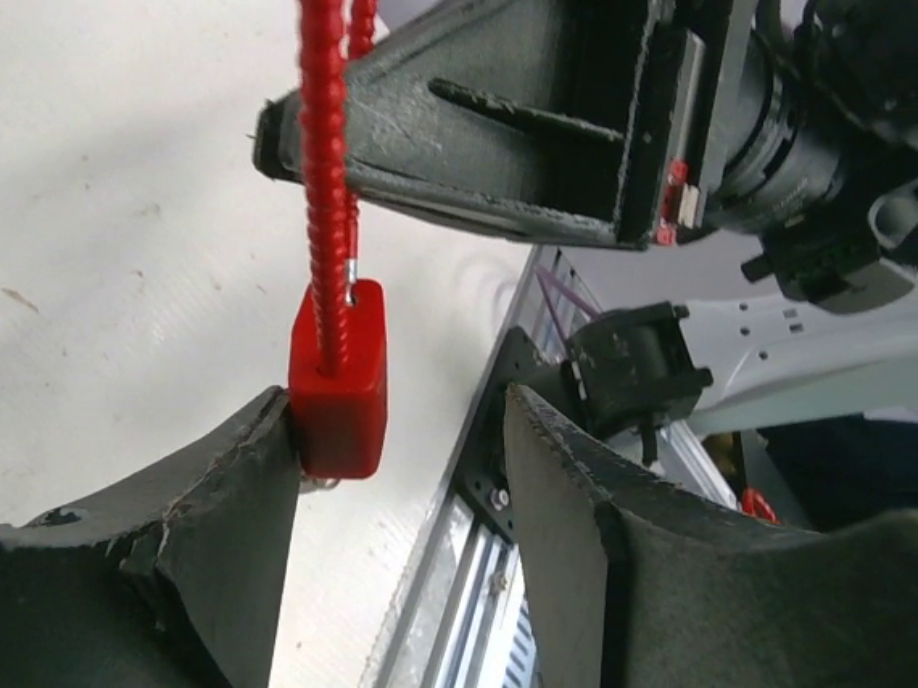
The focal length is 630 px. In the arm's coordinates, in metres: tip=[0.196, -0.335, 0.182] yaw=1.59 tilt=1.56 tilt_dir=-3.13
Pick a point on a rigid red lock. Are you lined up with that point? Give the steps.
Rigid red lock: at (340, 413)
Where the gripper would land, going straight down: (94, 555)
Error right in the picture ≈ -0.023 m, after correcting for the viewing angle (in raw pixels, the point is right of the landing spot)
Error up in the picture ≈ -0.018 m, after correcting for the viewing angle (in raw pixels, the point is above the landing spot)
Picture right, in the arm's axes = (cos(yaw), sin(yaw)) = (cos(1.59), sin(1.59)) = (-0.019, 1.000)
Picture up, in the arm's axes = (-sin(yaw), cos(yaw)) = (-1.000, -0.019)
Move = error right × picture right + error up × picture up = -0.023 × (-0.019, 1.000) + (-0.018) × (-1.000, -0.019) = (0.018, -0.023) m
New position = tip + move = (0.196, -0.335) + (0.018, -0.023) = (0.214, -0.358) m
Length of the move = √(0.018² + (-0.023)²) = 0.029 m
Lined up (within 0.02 m)? 0.029 ≥ 0.02, so no
